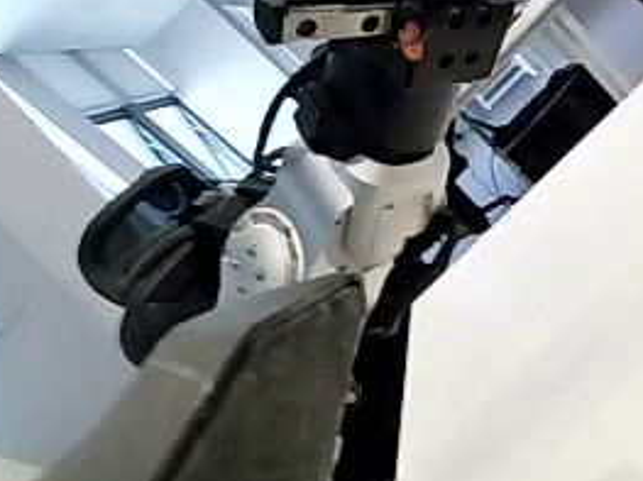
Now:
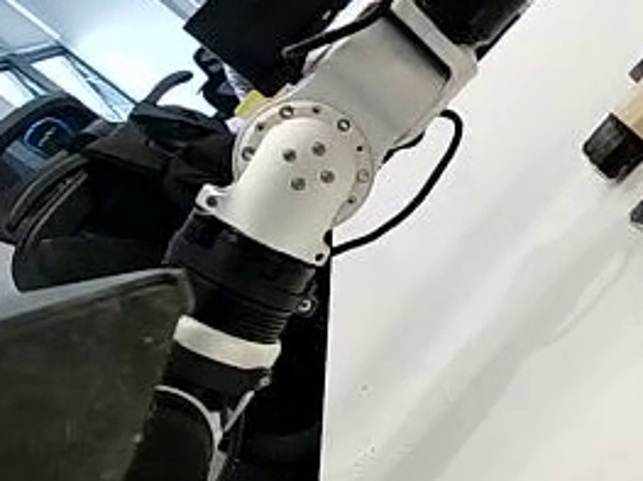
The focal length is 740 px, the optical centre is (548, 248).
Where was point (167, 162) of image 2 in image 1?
hidden
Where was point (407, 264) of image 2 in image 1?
[485, 371]
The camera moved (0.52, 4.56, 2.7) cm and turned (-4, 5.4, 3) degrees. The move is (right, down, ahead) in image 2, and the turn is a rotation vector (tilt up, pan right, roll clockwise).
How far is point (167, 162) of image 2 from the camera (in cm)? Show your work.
In image 1: hidden, so can't triangulate
Estimated depth ≈ 101.5 cm
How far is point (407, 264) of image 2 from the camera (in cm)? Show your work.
In image 1: (485, 371)
Lens distortion: small
Corrected for the turn = (485, 371) rotated by (4, -5.4, -3) degrees = (420, 325)
Disparity in y = 325 − 264 = 61 px
Pixels from centre = 325 − 248 = 77 px
Depth = (focal length × move down − pixels from centre × move ahead) ÷ disparity = (740 × 4.56 − 77 × 2.7) ÷ 61 = (3374.4 − 207.9) ÷ 61 = 3166.5 ÷ 61 = 51.9 cm
